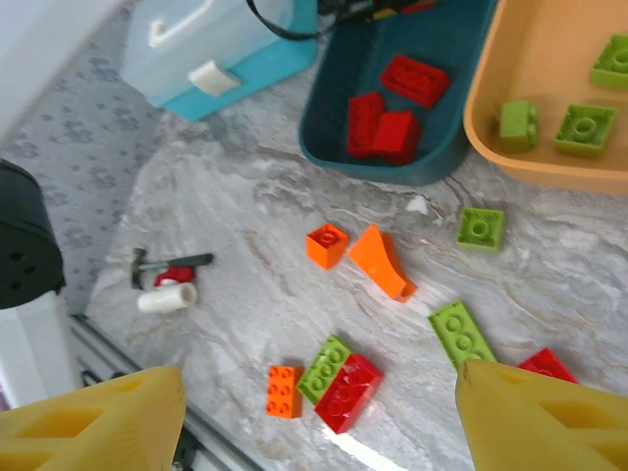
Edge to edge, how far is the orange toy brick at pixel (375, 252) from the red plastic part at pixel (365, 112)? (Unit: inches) 3 inches
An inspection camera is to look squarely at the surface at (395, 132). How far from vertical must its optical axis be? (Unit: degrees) 1°
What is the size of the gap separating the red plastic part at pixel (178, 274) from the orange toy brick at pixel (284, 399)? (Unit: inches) 7 inches
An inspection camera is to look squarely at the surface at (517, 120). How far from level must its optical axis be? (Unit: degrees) 89°
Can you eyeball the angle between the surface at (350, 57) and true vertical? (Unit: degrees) 9°
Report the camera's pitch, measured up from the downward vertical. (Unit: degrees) 38°
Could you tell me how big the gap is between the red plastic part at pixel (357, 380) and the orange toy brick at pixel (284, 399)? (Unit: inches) 1 inch
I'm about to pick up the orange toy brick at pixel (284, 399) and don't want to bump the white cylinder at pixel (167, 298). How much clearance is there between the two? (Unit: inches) 6 inches
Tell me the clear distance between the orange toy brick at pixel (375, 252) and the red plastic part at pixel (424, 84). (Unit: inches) 5 inches
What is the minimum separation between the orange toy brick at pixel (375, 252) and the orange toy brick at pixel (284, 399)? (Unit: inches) 5 inches
